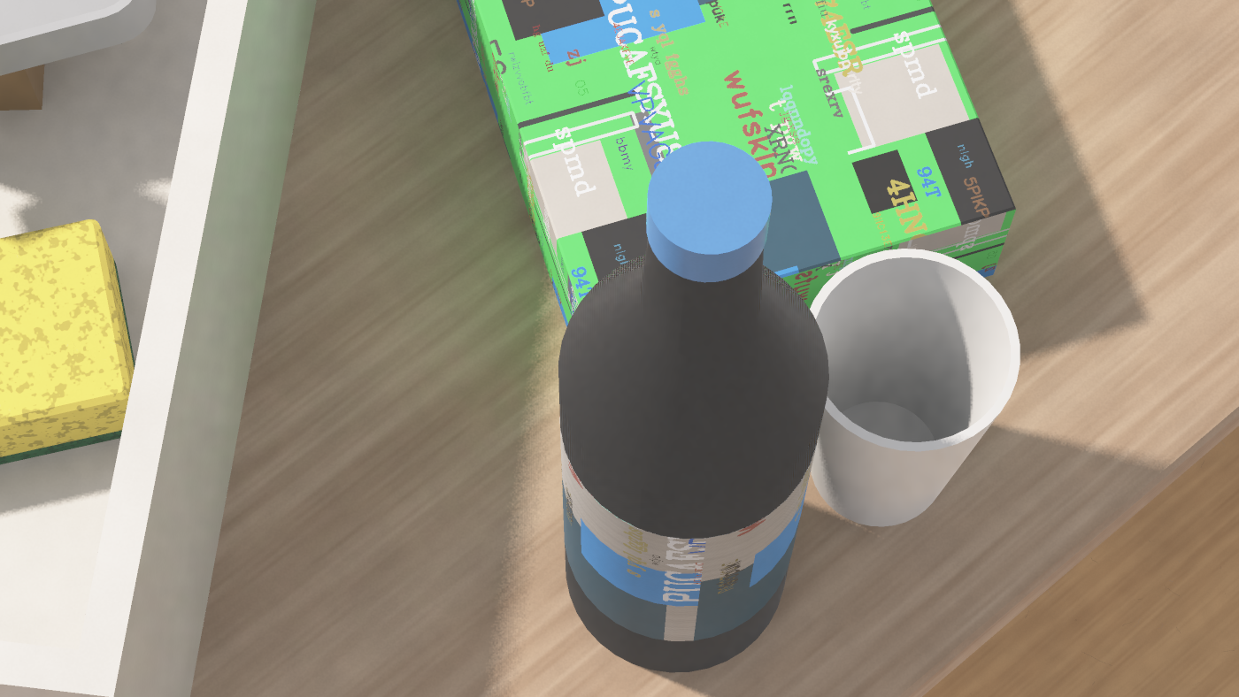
**The bottle seen at <688, 424> vs the cup seen at <907, 379>, which is nearer the lens?
A: the cup
B: the bottle**
B

**Depth of the point at <564, 322> from the viewer?
A: 956mm
B: 2442mm
C: 1528mm**
A

**Estimate, in the real 3D scene, the distance from the bottle seen at <688, 424> to the point at <566, 12>.
A: 117mm
B: 263mm
C: 78mm
D: 176mm**
B

**Estimate how far from the lens the point at <86, 440> is.
A: 356mm
B: 1502mm
C: 930mm
D: 575mm**
C

**For the log: distance between the point at <913, 229> and the cup seen at <907, 379>?
A: 90mm
B: 252mm
C: 53mm
D: 150mm**
C

**Guess how far the point at <357, 12> is from the lens.
A: 513mm
B: 1002mm**
B

**camera to the point at <913, 229> distance pls
A: 907mm
B: 511mm
C: 288mm**
A

